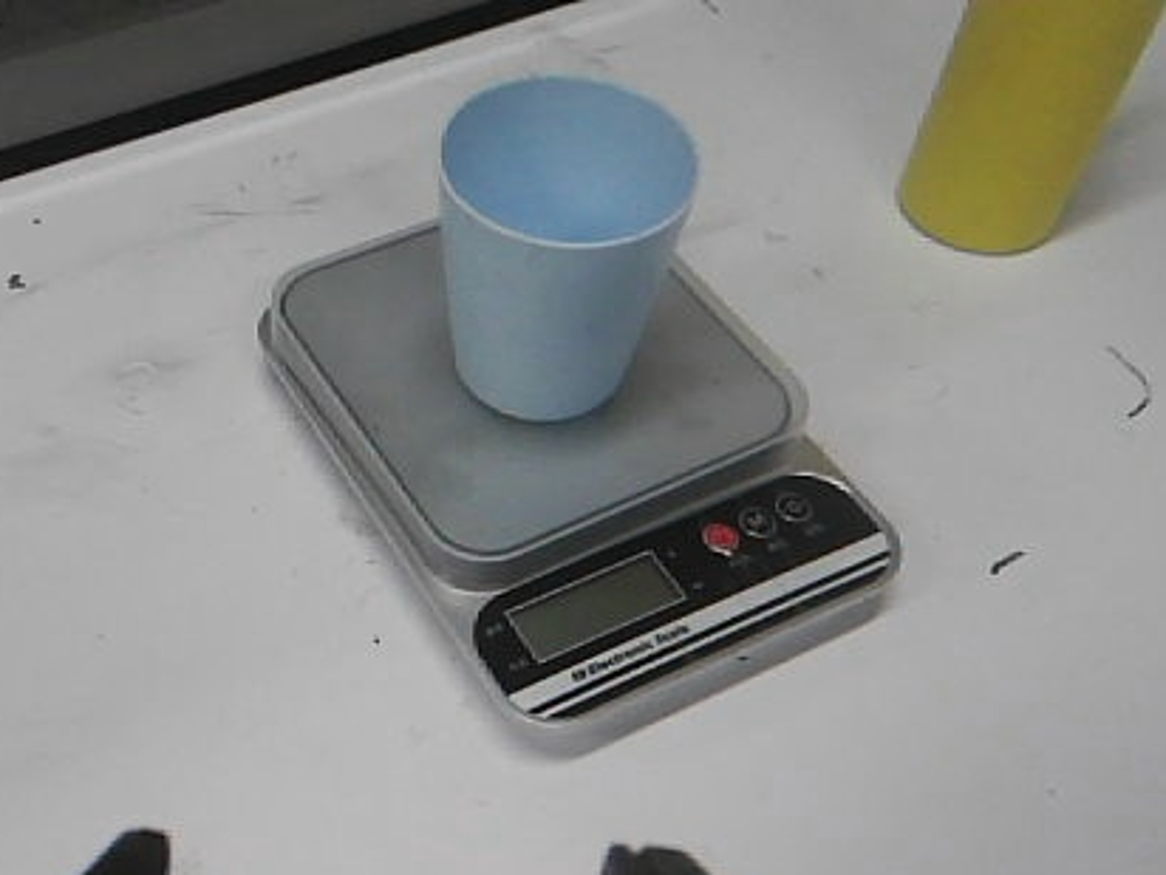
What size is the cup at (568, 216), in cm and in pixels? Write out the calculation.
Real span ≈ 10.0 cm
Edges: (568, 77), (568, 417)
Span in pixels = 417 − 77 = 340 px
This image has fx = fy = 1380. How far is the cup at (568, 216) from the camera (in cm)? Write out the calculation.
Depth = focal length × real span / span in pixels = 1380 × 10.0 / 340 = 40.6 cm
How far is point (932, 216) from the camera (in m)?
0.564
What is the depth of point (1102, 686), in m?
0.439
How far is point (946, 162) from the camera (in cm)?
54.7
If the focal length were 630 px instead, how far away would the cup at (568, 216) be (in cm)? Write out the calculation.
Depth = focal length × real span / span in pixels = 630 × 10.0 / 340 = 18.5 cm
